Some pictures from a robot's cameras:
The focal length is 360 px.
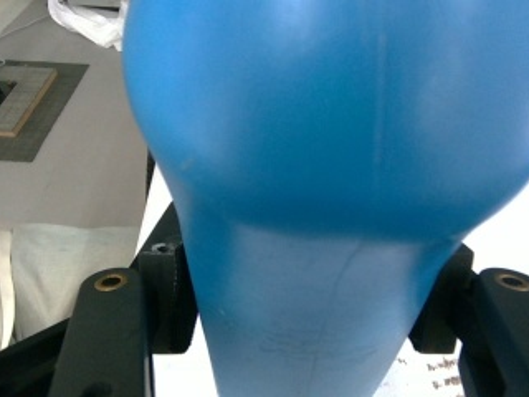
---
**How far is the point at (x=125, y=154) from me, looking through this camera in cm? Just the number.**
122

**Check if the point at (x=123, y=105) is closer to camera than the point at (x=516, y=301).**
nope

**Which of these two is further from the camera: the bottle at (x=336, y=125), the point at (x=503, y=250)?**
point at (x=503, y=250)

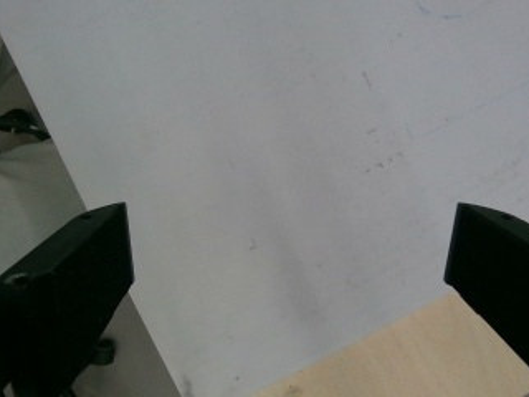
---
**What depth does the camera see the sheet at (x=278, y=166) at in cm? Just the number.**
28

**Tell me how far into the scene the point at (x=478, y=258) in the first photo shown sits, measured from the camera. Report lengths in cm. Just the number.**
31

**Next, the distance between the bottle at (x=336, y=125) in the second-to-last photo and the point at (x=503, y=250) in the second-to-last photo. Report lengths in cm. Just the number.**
35

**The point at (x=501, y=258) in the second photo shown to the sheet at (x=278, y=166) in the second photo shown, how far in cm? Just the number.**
21

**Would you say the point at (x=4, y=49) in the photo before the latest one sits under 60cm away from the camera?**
nope

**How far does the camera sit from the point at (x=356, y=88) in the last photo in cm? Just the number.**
28

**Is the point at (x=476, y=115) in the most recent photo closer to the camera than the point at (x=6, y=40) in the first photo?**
yep

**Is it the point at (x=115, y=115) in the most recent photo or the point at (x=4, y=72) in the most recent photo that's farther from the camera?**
point at (x=4, y=72) in the most recent photo

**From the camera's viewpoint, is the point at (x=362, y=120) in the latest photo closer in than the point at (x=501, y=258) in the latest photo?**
nope

